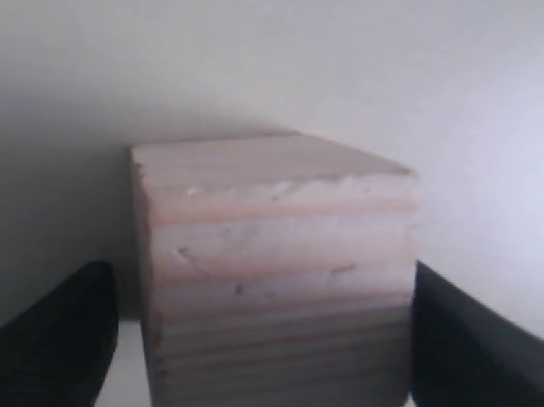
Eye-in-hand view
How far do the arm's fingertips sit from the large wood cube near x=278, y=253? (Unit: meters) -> My estimate: 0.044 m.
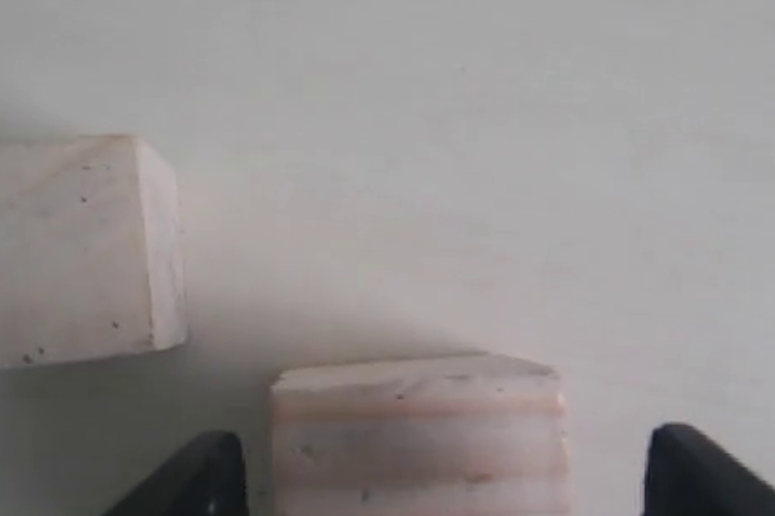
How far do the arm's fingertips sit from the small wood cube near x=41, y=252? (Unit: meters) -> My estimate: 0.082 m.
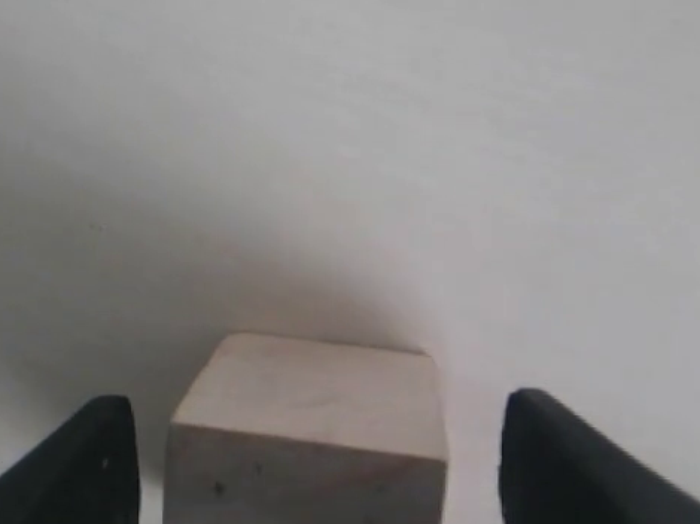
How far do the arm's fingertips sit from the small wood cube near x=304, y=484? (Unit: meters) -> My estimate: 0.017 m.
